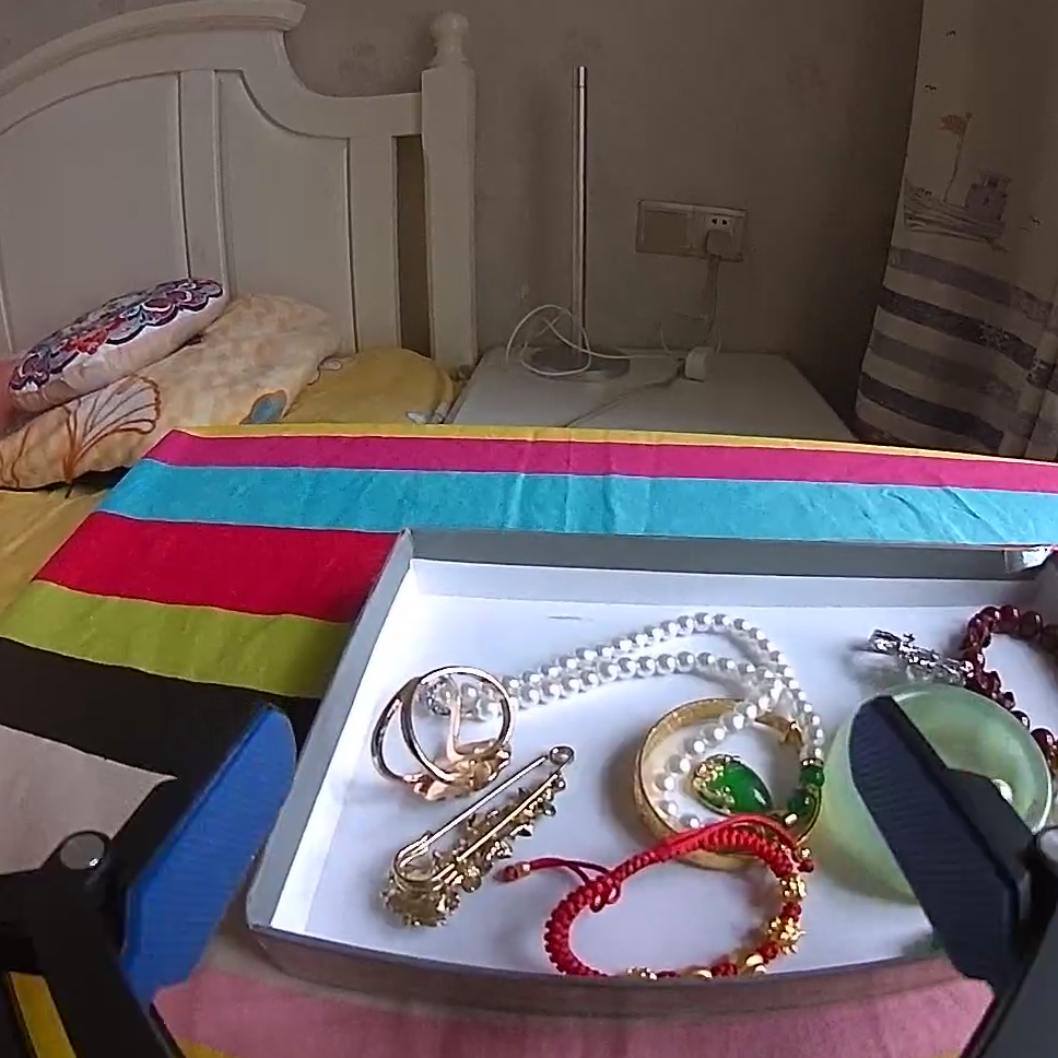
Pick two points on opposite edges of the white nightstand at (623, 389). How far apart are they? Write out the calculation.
Actual size: about 50.7 cm
Endpoints: (468, 382), (821, 398)
Size in pixels = sqrt((821 - 468)^2 + (398 - 382)^2) = 353 px
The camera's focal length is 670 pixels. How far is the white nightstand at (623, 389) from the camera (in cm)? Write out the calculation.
Distance = focal length * actual size / size in pixels = 670 * 50.7 / 353 = 96.2 cm
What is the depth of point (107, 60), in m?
0.776
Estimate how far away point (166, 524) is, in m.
0.318
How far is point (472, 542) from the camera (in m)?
0.262
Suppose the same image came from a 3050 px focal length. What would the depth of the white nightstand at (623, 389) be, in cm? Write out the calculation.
Distance = focal length * actual size / size in pixels = 3050 * 50.7 / 353 = 438.1 cm
